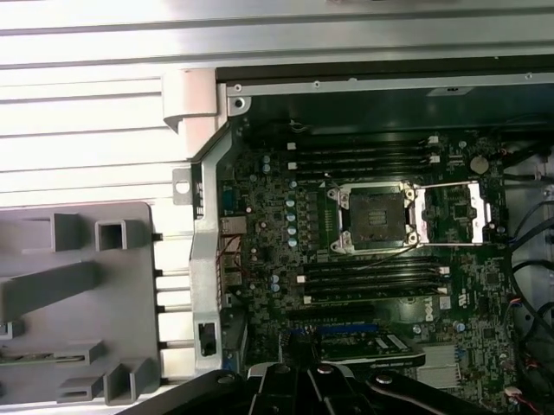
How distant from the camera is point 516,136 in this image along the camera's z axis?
38.7cm

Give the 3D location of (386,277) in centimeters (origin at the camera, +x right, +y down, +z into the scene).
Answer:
(11.6, 6.8, 36.0)

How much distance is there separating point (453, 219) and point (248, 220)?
0.720ft

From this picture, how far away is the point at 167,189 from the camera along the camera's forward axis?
14.98 inches

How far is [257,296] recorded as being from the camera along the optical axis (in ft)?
1.18

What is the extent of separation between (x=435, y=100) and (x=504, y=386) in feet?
1.04

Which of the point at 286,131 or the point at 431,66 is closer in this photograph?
the point at 431,66

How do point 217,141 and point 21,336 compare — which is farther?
point 21,336

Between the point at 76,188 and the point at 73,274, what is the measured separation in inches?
4.01

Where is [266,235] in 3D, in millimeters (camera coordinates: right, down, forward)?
(-10, 25, 362)

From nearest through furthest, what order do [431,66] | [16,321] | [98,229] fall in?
[431,66] < [98,229] < [16,321]

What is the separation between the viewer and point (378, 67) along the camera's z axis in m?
0.21

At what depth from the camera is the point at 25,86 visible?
0.38m

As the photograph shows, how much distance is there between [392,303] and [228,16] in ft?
1.20

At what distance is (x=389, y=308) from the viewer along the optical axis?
1.190 feet

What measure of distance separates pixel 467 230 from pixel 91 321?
0.42 meters

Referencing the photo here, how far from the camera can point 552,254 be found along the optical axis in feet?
1.25

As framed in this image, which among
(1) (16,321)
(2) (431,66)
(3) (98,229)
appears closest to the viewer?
(2) (431,66)

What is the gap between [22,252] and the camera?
369 millimetres

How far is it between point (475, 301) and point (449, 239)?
72 mm

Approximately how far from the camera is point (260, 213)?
36.2 centimetres

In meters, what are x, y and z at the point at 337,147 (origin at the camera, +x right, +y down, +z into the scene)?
(0.065, -0.069, 0.364)
